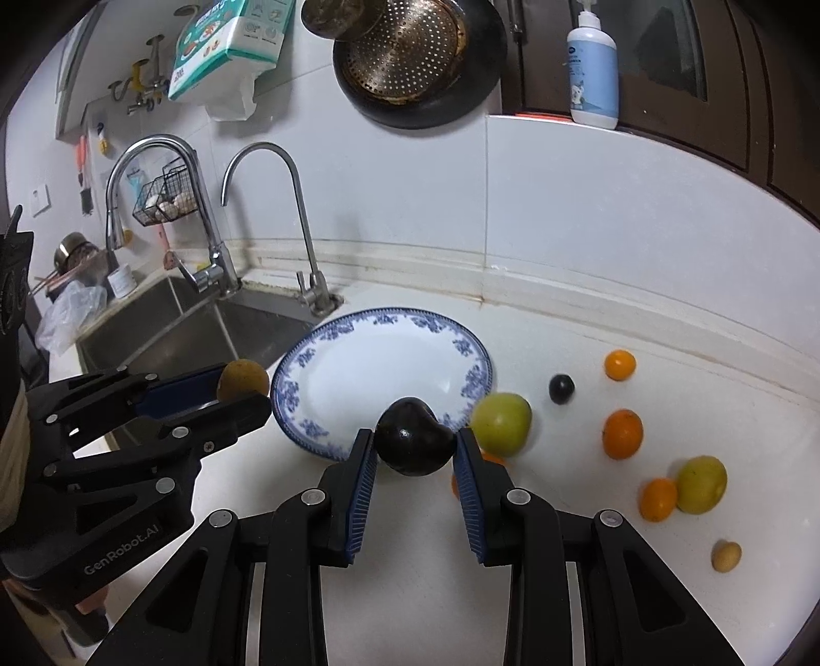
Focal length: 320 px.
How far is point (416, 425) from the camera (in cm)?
10.7
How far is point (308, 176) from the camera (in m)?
0.43
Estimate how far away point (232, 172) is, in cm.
24.4
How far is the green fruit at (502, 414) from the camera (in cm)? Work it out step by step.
Actual size ~ 4.6 cm
Opposite edges: (491, 453), (510, 392)
Size in the image = sqrt((510 - 491)**2 + (453 - 392)**2) = 64 px
Distance = focal length * actual size / size in the image = 320 * 4.6 / 64 = 23.0 cm
